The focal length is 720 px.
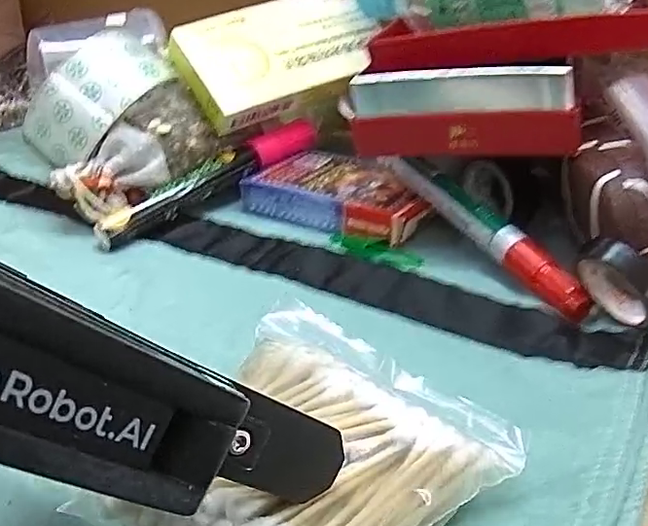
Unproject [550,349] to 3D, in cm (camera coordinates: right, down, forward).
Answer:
(8.5, 3.1, 26.3)

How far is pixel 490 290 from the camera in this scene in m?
0.305

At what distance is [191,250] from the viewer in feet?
1.116

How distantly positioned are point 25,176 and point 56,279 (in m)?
0.146

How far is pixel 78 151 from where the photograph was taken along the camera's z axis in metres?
0.369

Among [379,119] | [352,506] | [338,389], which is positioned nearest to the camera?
[352,506]

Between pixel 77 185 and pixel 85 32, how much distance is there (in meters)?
0.152

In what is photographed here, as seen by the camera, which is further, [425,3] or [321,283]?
[425,3]

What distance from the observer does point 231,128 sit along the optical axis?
1.249 feet

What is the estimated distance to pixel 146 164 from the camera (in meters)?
0.367

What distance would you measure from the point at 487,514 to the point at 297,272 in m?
0.156

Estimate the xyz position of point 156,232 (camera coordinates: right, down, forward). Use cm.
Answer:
(-8.3, -1.6, 35.9)

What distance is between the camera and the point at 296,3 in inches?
16.27

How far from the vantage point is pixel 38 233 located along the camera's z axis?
14.46 inches

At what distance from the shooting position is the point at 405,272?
1.042 ft

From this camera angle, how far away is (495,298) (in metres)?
0.298

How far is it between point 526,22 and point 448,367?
0.521 feet

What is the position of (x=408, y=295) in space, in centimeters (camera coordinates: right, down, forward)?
(3.5, 1.3, 30.2)

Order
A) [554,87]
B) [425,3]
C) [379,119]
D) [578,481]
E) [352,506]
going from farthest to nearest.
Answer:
[425,3]
[379,119]
[554,87]
[578,481]
[352,506]

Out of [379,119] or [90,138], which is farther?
[90,138]

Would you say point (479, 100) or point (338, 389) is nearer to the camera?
point (338, 389)

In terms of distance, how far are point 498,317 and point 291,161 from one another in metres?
0.164
